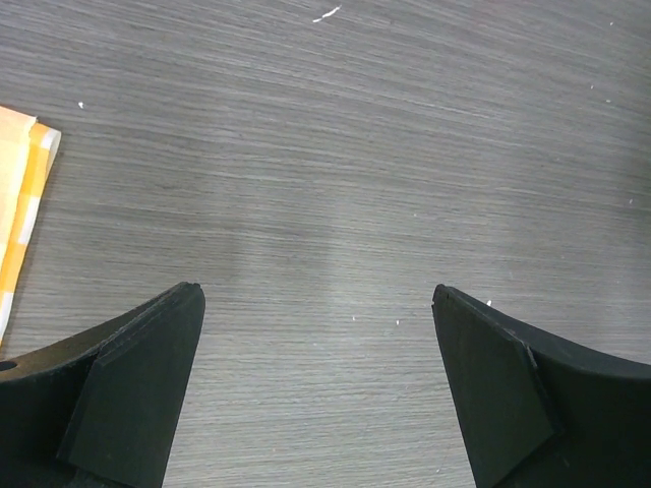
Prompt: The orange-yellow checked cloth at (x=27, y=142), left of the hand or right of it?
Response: left

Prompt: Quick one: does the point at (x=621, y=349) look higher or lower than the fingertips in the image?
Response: lower

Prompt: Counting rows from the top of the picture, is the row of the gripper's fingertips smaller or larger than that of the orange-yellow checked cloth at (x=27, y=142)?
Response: larger

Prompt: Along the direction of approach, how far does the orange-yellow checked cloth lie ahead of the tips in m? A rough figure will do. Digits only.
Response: 0.09

